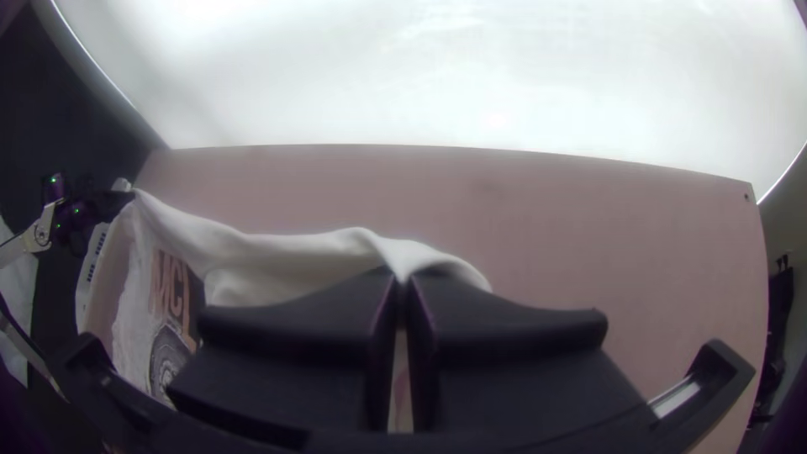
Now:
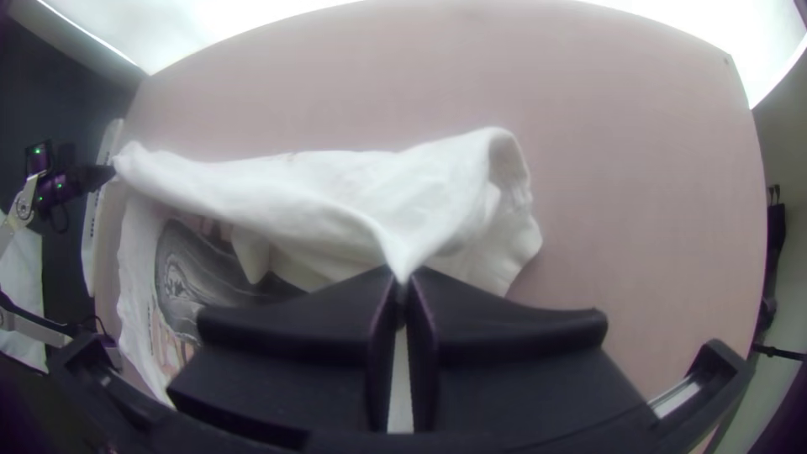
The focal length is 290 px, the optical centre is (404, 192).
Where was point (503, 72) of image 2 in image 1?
[509, 267]
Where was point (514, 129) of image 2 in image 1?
hidden
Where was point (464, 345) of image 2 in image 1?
on the gripper
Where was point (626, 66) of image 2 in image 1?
[642, 244]
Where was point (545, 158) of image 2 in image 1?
hidden
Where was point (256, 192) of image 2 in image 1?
hidden
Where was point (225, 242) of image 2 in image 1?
hidden
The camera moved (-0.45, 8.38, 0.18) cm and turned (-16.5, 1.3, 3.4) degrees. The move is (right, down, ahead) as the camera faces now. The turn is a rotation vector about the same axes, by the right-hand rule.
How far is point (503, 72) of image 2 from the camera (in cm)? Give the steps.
Same point in image 1: (509, 267)
Lens distortion: too large to triangulate
Depth by eye ~ 19.8 cm
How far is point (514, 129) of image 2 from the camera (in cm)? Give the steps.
Same point in image 1: hidden, so can't triangulate
Depth by eye ~ 18.6 cm
